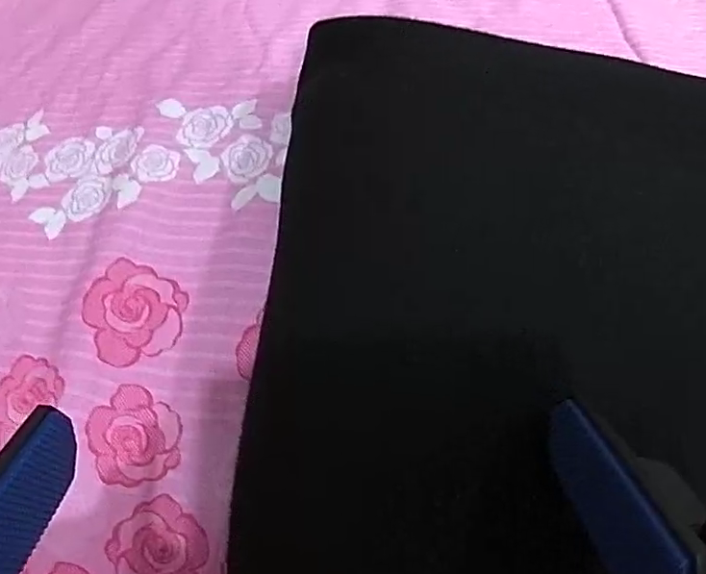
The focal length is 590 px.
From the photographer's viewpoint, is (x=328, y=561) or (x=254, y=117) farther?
(x=254, y=117)

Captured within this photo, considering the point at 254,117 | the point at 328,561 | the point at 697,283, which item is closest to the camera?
the point at 328,561

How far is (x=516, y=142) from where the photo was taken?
0.552 feet

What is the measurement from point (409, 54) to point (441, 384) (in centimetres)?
11.4

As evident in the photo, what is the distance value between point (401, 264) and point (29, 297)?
147mm

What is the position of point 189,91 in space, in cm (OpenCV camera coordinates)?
(-7.7, -9.2, 26.2)

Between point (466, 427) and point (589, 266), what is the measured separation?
0.178ft

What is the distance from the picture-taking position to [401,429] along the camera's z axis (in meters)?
0.13

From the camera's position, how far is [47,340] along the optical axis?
193mm

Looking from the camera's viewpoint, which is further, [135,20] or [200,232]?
[135,20]

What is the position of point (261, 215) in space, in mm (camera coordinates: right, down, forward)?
(-34, -26, 218)

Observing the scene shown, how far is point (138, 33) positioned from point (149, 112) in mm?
79

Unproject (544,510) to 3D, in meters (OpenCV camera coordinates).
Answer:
(0.043, 0.050, 0.120)

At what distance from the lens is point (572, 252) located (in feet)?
0.49

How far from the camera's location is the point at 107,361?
0.613 feet

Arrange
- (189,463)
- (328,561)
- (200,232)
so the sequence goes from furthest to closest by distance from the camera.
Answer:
(200,232), (189,463), (328,561)

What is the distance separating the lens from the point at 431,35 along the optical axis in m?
0.20

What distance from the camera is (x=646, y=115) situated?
175 millimetres

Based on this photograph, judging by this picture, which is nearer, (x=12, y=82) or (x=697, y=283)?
(x=697, y=283)

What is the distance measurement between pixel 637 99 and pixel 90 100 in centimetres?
24.8

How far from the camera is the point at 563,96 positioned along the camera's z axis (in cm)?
17.9

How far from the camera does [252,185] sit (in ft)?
0.75

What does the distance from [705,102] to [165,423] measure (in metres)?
0.21
